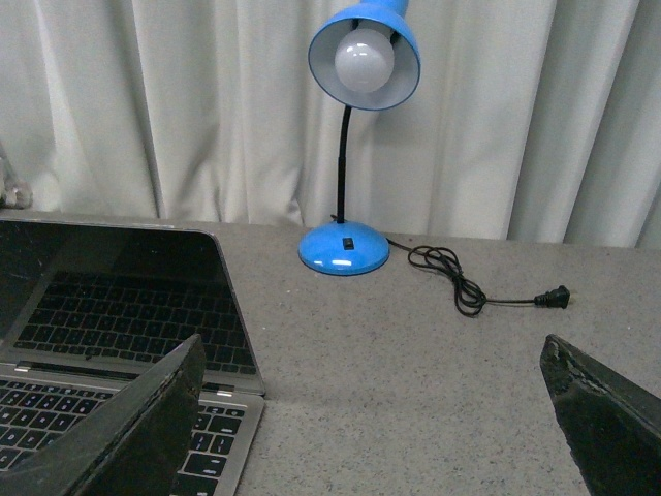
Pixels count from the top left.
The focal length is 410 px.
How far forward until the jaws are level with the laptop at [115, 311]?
About 0.191 m.
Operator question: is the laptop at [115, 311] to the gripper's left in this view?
Yep.
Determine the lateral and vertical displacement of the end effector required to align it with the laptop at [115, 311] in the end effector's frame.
0.186 m left; 0.141 m down.
